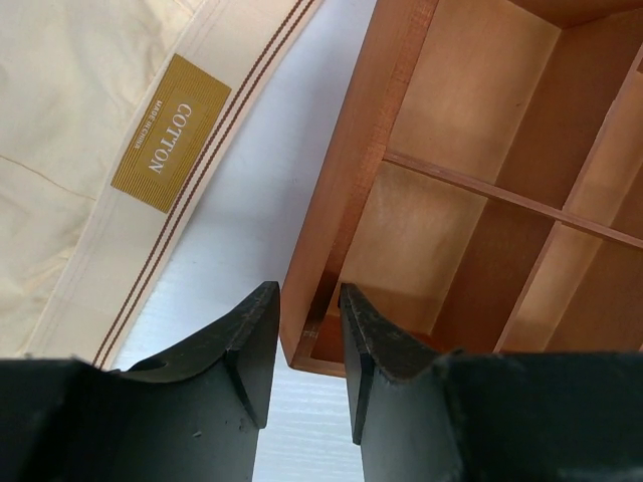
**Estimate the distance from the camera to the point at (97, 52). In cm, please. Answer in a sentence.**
The point at (97, 52) has a depth from the camera of 14 cm.

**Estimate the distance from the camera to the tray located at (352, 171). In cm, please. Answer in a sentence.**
The tray located at (352, 171) has a depth from the camera of 13 cm.

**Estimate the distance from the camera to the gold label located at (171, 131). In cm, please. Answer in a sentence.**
The gold label located at (171, 131) has a depth from the camera of 15 cm.

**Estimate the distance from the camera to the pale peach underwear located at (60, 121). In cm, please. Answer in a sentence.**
The pale peach underwear located at (60, 121) has a depth from the camera of 14 cm.

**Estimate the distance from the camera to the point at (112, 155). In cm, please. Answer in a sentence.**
The point at (112, 155) has a depth from the camera of 15 cm.

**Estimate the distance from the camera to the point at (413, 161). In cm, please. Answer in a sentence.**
The point at (413, 161) has a depth from the camera of 14 cm.

